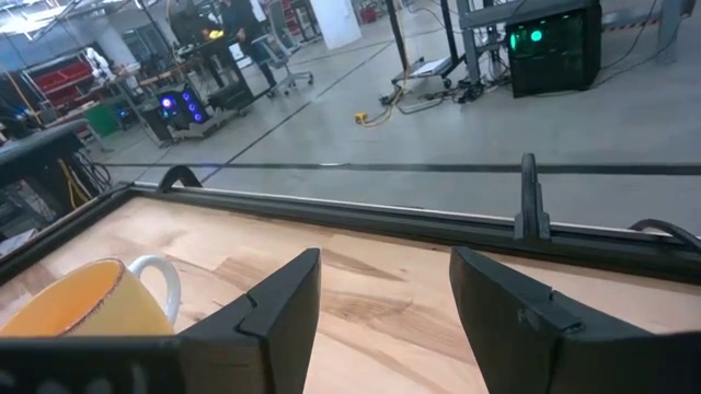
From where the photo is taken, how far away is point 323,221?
1.284ft

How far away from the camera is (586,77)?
210.2cm

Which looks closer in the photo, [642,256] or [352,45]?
[642,256]

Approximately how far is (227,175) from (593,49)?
2.657m

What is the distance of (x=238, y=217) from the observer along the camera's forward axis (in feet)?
1.579

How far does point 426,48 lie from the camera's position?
3.511m

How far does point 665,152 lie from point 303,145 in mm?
2237

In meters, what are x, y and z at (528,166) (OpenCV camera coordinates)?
(0.140, -0.025, 0.280)

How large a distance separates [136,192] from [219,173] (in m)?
2.378

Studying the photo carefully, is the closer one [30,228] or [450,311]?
[450,311]

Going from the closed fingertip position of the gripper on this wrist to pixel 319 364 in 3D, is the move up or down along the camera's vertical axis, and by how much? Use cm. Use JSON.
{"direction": "down", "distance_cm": 9.6}

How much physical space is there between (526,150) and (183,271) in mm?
1809

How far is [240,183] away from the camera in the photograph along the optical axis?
2637 millimetres

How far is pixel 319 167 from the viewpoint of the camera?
2427 millimetres

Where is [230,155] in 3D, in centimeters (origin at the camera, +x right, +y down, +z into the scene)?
(-108.9, -38.3, 320.0)

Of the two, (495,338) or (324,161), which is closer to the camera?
(495,338)

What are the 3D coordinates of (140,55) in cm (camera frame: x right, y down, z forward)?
(-243.8, -165.7, 407.6)

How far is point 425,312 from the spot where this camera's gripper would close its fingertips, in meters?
0.159

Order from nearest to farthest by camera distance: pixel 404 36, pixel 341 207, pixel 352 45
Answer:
pixel 341 207 → pixel 404 36 → pixel 352 45

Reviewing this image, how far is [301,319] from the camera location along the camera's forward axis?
0.263 feet

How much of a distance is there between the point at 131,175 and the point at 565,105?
12.824 feet

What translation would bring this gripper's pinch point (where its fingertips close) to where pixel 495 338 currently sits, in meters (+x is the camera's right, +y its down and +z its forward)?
(0.021, 0.013, -0.031)

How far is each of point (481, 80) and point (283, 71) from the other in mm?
2766

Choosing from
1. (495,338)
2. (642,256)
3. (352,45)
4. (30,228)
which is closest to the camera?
(495,338)

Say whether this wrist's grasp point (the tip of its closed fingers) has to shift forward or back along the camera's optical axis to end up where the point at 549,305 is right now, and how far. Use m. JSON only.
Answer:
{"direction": "back", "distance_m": 0.042}

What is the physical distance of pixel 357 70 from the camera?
425.2 cm

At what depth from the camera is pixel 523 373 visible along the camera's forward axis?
69 mm
